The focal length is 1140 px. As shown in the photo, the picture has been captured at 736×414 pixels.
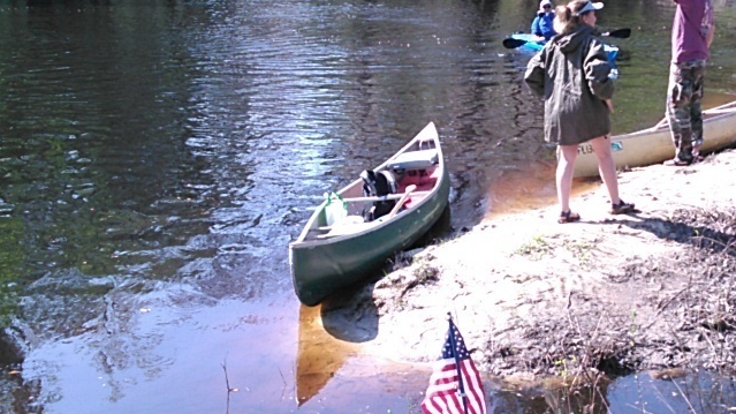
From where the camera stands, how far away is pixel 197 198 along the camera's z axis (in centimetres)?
1164

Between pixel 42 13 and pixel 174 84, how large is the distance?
32.0ft

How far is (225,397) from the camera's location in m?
7.29

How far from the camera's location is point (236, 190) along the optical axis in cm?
1192

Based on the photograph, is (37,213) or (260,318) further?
(37,213)

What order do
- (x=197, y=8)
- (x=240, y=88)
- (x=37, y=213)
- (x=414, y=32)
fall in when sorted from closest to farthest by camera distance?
(x=37, y=213) → (x=240, y=88) → (x=414, y=32) → (x=197, y=8)

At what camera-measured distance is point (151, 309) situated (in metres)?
8.86

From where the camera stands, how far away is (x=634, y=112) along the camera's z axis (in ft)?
49.0

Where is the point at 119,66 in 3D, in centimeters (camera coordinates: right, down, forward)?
(-402, -230, 1918)

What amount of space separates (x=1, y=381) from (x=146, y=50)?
13.8 meters

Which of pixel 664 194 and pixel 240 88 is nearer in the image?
pixel 664 194

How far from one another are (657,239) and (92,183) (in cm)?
646

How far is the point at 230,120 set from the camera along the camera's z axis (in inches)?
594

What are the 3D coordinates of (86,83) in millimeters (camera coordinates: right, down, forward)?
(-4186, -1863, 17743)

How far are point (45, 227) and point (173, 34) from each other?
41.1 ft

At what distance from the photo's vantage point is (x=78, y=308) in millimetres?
8954

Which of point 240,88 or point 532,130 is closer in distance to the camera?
point 532,130

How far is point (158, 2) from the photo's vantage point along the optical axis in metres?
28.1

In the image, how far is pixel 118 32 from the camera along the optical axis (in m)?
23.0

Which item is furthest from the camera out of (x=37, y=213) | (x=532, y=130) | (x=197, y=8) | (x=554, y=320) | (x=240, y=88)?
(x=197, y=8)

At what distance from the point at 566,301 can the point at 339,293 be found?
2.10 m

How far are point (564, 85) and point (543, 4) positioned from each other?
7985 millimetres

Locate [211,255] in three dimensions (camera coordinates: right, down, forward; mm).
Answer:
(-1322, 411, 9988)
